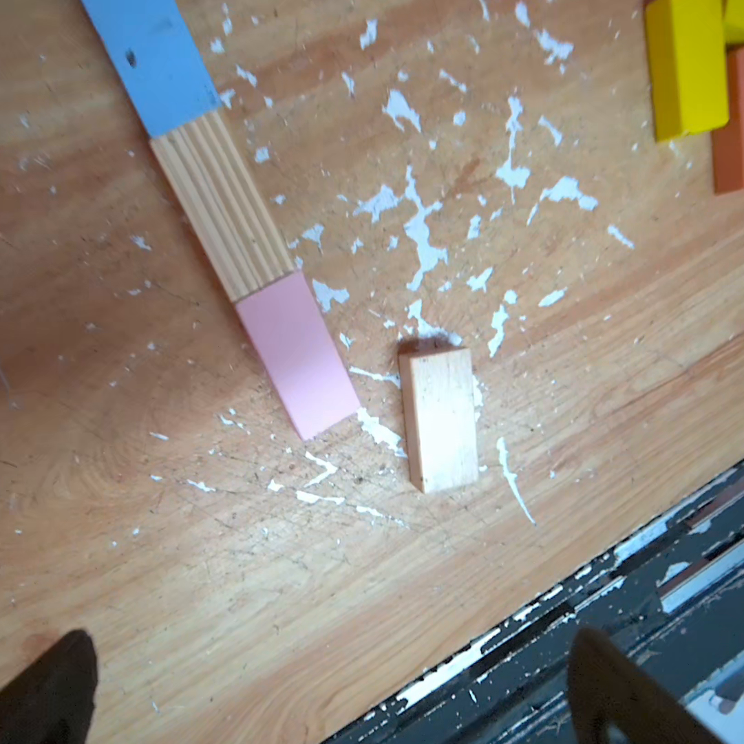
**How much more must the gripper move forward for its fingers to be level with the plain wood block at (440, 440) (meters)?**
0.114 meters.

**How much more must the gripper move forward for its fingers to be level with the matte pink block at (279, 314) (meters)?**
0.113 meters.

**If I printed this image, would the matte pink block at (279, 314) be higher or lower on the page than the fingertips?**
Higher.

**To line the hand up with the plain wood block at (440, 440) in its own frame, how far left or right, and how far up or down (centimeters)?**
Right: 5.0 centimeters and down: 2.4 centimeters.

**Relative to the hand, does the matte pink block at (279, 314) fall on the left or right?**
Left.

